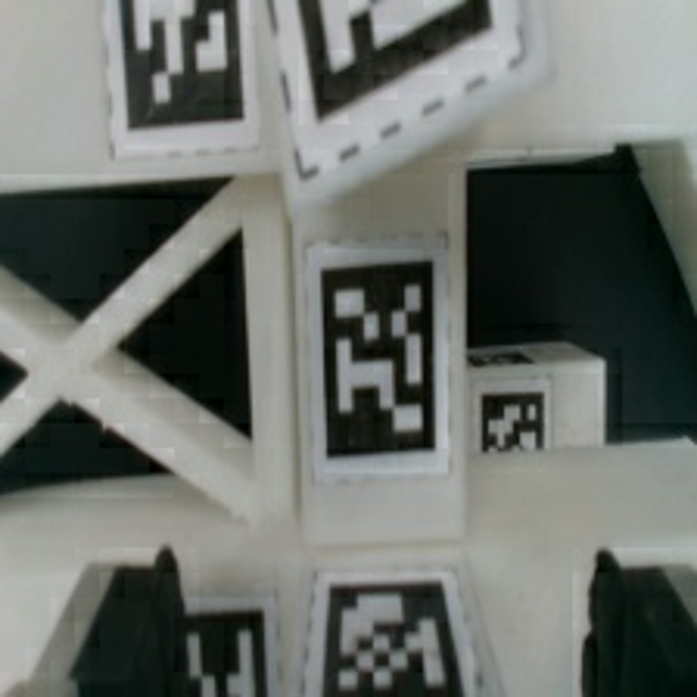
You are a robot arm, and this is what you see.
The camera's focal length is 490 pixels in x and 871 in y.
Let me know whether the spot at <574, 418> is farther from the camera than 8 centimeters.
Yes
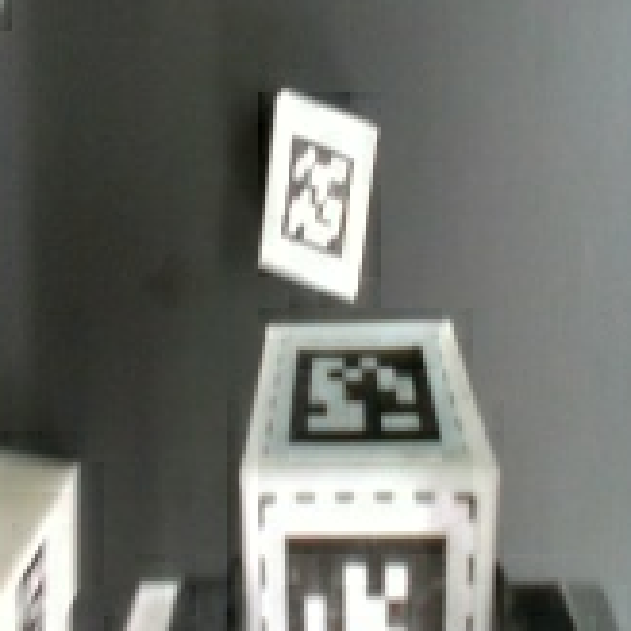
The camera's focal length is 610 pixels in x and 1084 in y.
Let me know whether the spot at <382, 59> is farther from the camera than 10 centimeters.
Yes
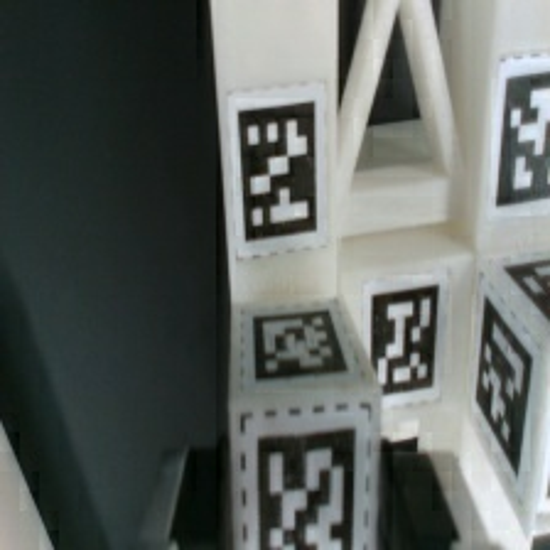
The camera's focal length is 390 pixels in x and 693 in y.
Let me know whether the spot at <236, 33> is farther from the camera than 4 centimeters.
Yes
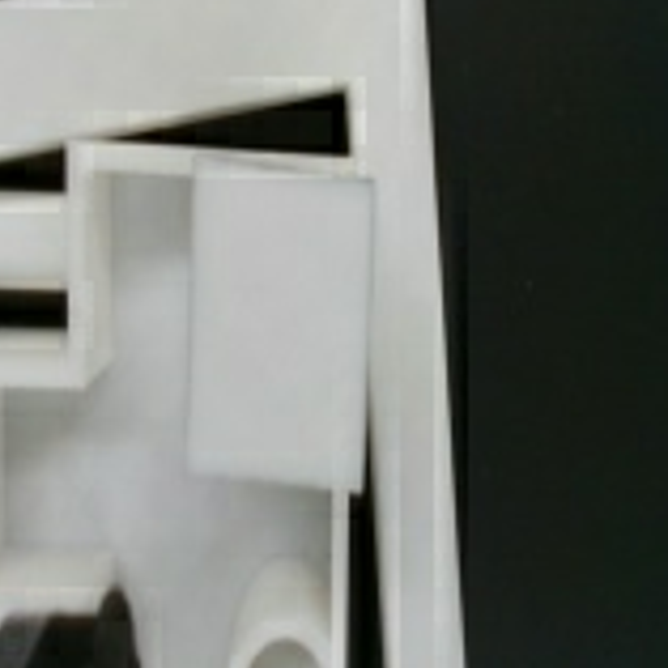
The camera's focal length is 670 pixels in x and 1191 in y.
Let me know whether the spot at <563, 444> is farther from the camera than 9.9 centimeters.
Yes
